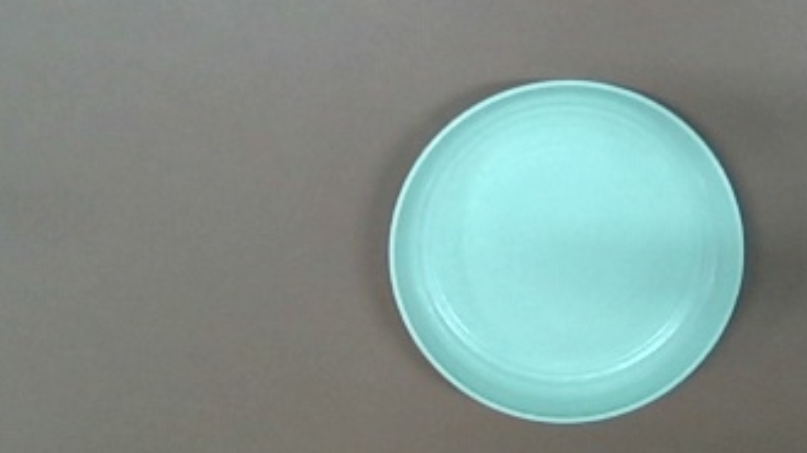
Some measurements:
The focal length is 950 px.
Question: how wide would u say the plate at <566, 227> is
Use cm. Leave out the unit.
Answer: 19.9

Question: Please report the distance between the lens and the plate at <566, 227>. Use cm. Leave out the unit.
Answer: 55.4

